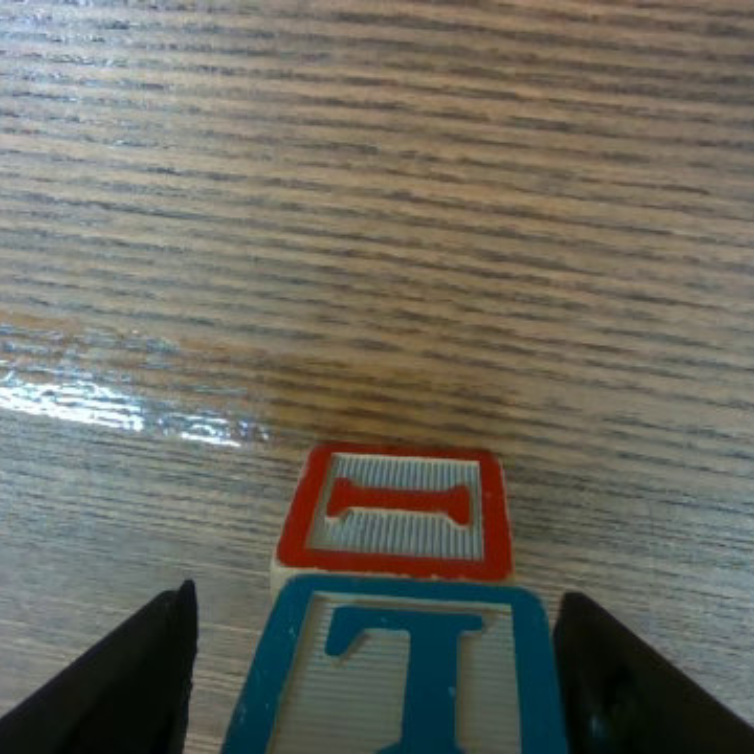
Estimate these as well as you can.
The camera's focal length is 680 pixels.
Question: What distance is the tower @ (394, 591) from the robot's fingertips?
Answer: 0.021 metres away.

